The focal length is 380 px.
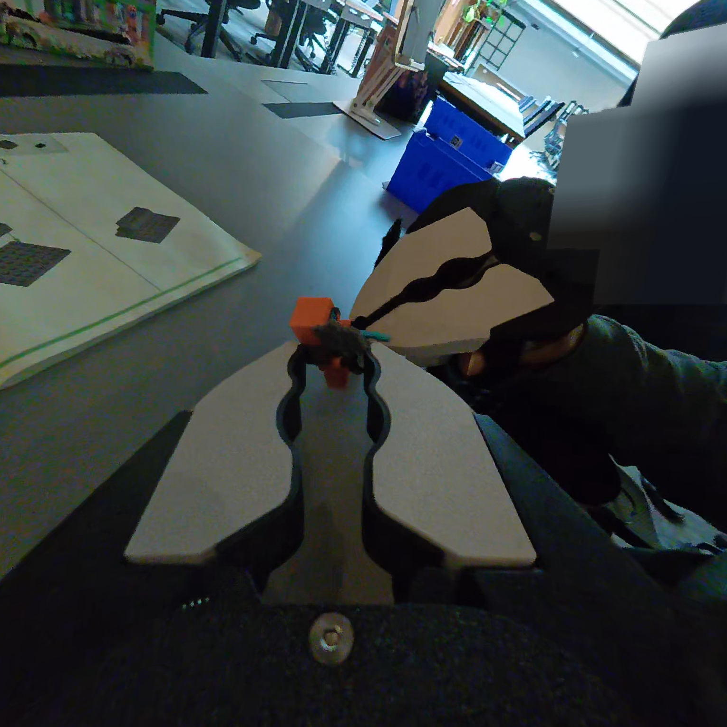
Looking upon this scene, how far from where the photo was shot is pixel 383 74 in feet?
3.152

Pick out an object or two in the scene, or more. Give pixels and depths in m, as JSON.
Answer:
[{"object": "table", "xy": [139, 384], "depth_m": 0.189}]

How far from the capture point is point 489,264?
18.9 cm

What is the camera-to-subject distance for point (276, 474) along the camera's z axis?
75 mm

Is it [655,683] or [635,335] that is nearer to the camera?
[655,683]

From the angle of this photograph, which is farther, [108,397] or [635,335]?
[635,335]

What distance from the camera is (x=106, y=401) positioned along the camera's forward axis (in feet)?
0.575

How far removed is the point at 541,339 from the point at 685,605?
19.2 centimetres

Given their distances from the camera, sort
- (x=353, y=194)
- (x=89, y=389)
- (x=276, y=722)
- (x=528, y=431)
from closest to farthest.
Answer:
(x=276, y=722) → (x=89, y=389) → (x=528, y=431) → (x=353, y=194)

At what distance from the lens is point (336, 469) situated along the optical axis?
21.9cm

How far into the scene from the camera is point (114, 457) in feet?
0.529

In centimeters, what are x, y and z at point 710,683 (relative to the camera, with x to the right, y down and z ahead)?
(17.0, 15.8, 19.8)

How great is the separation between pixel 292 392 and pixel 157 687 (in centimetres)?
6.5

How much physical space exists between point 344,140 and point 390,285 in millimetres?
802

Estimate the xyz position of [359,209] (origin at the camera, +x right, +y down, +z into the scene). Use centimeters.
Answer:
(-0.8, -19.8, 49.3)

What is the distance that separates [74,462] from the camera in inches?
5.99

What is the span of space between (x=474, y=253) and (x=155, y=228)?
22.6 centimetres

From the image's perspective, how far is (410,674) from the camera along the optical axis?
4.6 centimetres
